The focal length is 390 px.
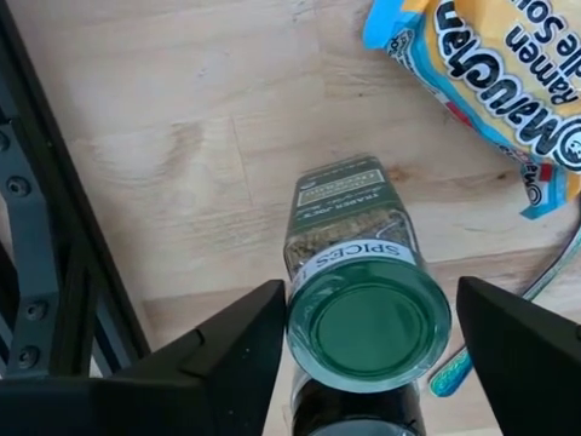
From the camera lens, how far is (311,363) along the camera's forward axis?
0.104 m

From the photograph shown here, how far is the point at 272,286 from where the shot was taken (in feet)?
0.332

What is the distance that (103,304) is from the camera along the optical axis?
21.2 cm

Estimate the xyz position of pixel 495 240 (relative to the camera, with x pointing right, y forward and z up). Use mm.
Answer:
(110, 199, -12)

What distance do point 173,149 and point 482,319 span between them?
0.163 metres

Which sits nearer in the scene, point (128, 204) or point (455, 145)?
point (455, 145)

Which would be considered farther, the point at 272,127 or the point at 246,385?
the point at 272,127

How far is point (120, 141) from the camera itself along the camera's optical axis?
0.202 m

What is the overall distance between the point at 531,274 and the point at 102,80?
0.792ft

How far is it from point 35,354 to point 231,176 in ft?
0.368

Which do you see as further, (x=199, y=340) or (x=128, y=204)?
(x=128, y=204)

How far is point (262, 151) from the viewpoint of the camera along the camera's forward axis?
19.6 centimetres

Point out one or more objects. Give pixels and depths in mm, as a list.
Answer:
- teal handle (452, 371): 235 mm
- spice jar (360, 285): 97 mm
- yellow ramen noodle packet (541, 73): 127 mm

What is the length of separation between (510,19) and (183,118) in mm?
144

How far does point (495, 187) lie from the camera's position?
7.40 inches

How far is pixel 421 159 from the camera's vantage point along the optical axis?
0.187m

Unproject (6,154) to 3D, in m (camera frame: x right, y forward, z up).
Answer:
(-0.117, 0.175, 0.026)

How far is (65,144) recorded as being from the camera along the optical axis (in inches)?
7.83
